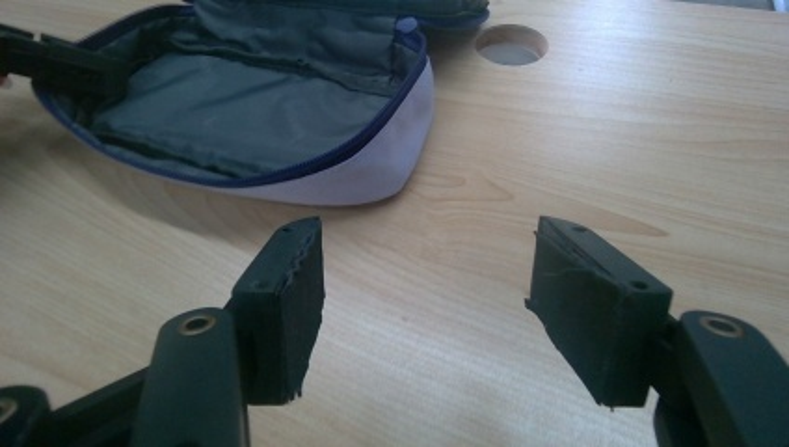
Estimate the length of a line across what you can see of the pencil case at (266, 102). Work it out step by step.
True span ≈ 21.9 cm
Edge pixels: (41, 102), (432, 102)
Apparent span = 432 − 41 = 391 px
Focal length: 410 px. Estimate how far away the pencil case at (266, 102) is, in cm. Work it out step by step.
Distance from the camera = focal length × true span / apparent span = 410 × 21.9 / 391 = 23.0 cm
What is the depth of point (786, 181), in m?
0.200
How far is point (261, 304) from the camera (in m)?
0.069
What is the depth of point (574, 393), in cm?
15.2
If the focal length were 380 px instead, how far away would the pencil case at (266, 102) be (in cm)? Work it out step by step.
Distance from the camera = focal length × true span / apparent span = 380 × 21.9 / 391 = 21.3 cm
